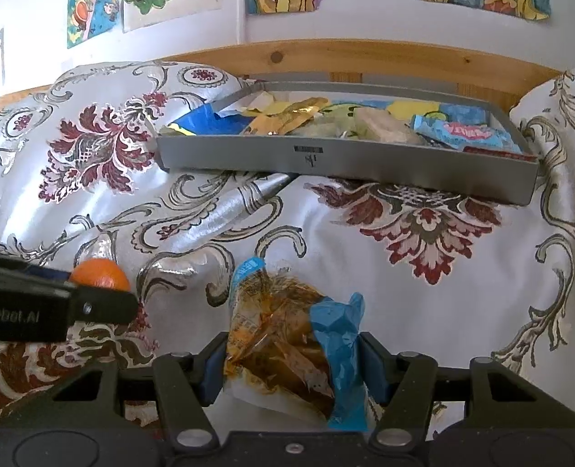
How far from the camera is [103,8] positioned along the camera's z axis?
60.7cm

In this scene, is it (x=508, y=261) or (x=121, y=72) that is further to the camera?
(x=121, y=72)

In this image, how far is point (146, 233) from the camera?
244 mm

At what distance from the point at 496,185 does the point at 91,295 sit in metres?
0.27

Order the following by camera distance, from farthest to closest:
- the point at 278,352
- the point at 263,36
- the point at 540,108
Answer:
the point at 263,36 → the point at 540,108 → the point at 278,352

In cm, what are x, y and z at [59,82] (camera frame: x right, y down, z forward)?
(-34.9, -23.9, 39.8)

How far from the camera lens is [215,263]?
209mm

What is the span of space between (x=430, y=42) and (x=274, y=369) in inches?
21.41

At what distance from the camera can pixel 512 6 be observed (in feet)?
1.21

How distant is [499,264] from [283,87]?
42.7 cm

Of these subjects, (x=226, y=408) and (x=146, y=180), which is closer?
(x=226, y=408)

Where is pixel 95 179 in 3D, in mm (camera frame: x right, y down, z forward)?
(-197, -58, 306)

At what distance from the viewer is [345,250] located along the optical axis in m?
0.21

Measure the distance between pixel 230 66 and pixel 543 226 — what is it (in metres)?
0.50

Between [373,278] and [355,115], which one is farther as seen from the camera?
[355,115]

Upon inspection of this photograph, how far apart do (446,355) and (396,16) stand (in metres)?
0.52

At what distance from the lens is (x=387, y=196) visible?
9.48 inches

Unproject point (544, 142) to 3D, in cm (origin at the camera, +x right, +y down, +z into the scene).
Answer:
(23.1, -8.8, 23.5)

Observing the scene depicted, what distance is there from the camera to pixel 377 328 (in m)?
0.17

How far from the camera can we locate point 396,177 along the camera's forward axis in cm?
25.2

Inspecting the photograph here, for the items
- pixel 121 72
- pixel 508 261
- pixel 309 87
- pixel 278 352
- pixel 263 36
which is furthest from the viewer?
pixel 263 36

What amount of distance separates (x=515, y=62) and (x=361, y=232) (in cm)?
39.3

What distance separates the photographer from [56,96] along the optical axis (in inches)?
14.73
